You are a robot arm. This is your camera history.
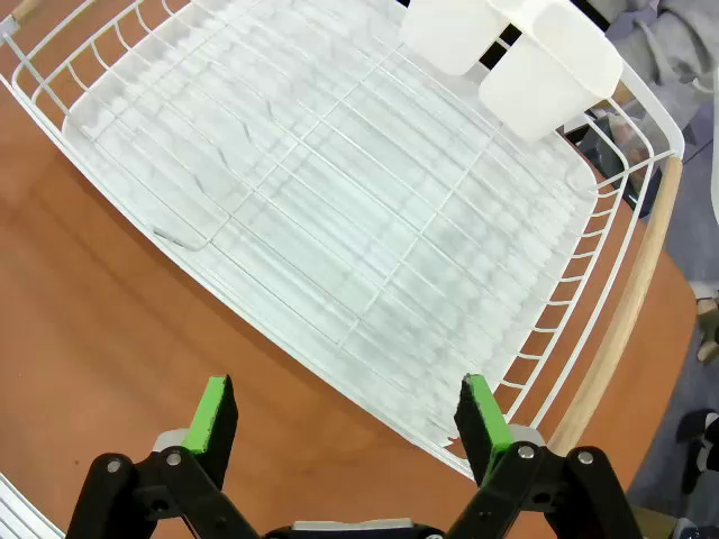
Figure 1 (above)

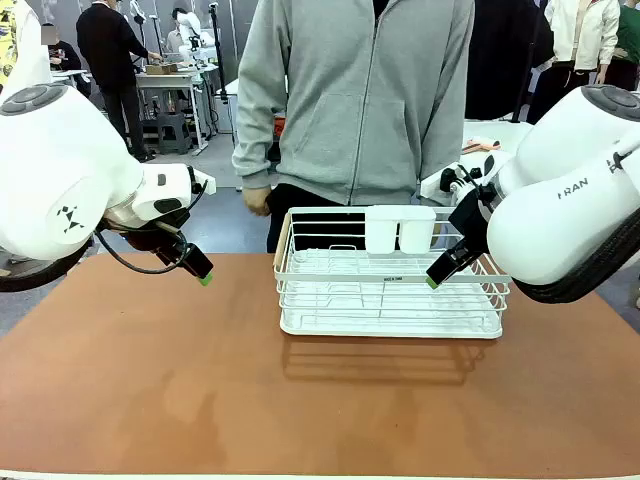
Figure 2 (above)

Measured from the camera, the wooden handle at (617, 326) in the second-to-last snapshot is 19 cm away.
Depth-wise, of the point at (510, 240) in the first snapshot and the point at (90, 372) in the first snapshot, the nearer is the point at (90, 372) in the first snapshot.
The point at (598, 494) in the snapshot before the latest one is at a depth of 8 cm.
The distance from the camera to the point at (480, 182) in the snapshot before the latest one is 33 cm.
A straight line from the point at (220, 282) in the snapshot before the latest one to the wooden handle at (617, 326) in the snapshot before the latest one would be 26 cm long.
